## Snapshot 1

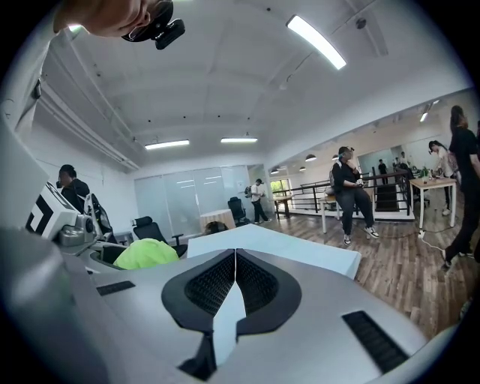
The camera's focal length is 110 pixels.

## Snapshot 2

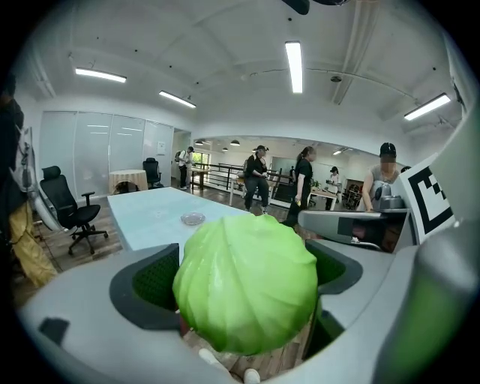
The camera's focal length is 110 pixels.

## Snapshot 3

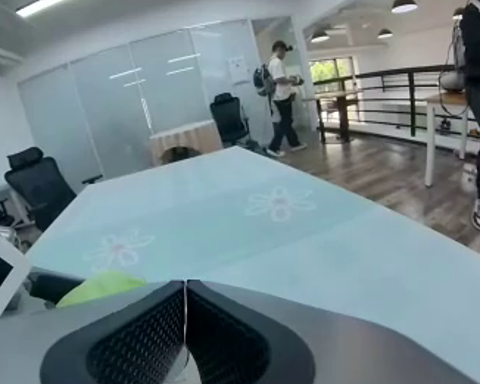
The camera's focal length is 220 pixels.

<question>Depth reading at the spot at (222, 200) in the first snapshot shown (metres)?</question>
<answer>3.87 metres</answer>
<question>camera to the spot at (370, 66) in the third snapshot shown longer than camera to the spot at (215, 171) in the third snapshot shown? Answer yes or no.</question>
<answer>yes</answer>
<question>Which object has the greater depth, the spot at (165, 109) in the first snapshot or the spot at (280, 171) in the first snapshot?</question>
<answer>the spot at (280, 171) in the first snapshot</answer>
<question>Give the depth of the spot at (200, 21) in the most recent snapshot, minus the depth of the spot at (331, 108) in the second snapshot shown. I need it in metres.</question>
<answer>0.71 metres</answer>
